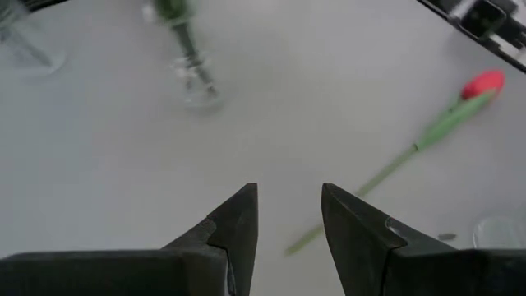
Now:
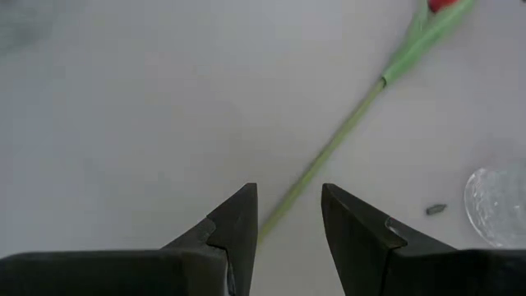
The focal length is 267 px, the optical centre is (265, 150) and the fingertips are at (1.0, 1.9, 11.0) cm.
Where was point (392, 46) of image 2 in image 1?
[426, 122]
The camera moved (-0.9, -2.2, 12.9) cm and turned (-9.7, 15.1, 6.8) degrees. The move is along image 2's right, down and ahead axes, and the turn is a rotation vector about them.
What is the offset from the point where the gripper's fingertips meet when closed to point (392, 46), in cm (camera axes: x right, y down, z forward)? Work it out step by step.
Same point in image 1: (426, 122)
Lens distortion: small
Without the rotation = (426, 122) rotated by (9.7, -15.1, -6.8) degrees = (339, 67)
Parallax in x = 339 - 392 = -53 px
Pixels from centre = 339 - 265 = 74 px
Depth = (focal length × move right - pixels from centre × move ahead) / parallax = (267 × (-0.9) - 74 × 12.9) / (-53) = (-240.3 - 954.6) / (-53) = -1194.9 / (-53) = 22.5 cm
Right of the camera = (x - centre x) × depth / focal length = (392 - 265) × 22.5 / 267 = 10.7 cm
Down from the camera = (y - centre y) × depth / focal length = (46 - 150) × 22.5 / 267 = -8.8 cm
From the fingertips = (right, down, depth) - fingertips = (10.7, -8.8, 22.5) - (1.0, 1.9, 11.0) = (9.7, -10.7, 11.5) cm
Would the fingertips close on that exact spot? no
